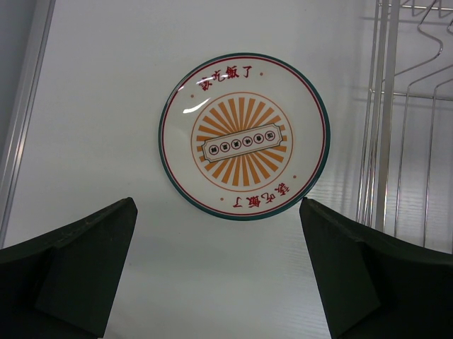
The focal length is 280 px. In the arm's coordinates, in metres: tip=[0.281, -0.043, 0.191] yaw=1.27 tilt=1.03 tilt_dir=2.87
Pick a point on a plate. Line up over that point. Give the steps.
Plate: pixel (244, 131)
Spot straight below the gripper: (230, 209)
Gap right in the image ≈ 0.018 m
Gap up in the image ≈ 0.096 m
Image right, in the arm's axes = (cos(yaw), sin(yaw)) = (cos(1.27), sin(1.27)) = (0.296, 0.955)
Image up, in the arm's axes = (-sin(yaw), cos(yaw)) = (-0.955, 0.296)
Move = gap right × image right + gap up × image up = 0.018 × (0.296, 0.955) + 0.096 × (-0.955, 0.296) = (-0.086, 0.046) m
Target = tip + move = (0.281, -0.043) + (-0.086, 0.046) = (0.195, 0.003) m
Distance to move = √((-0.086)² + 0.046²) = 0.098 m
Lined up before moving (within 0.02 m)? 0.098 ≥ 0.02, so no
